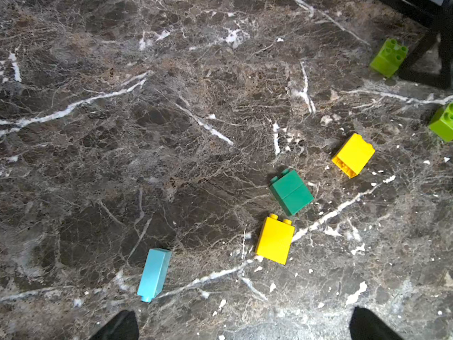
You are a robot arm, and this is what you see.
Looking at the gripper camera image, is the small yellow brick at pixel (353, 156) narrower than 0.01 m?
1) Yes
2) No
2

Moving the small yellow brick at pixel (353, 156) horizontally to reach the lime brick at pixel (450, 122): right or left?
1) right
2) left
1

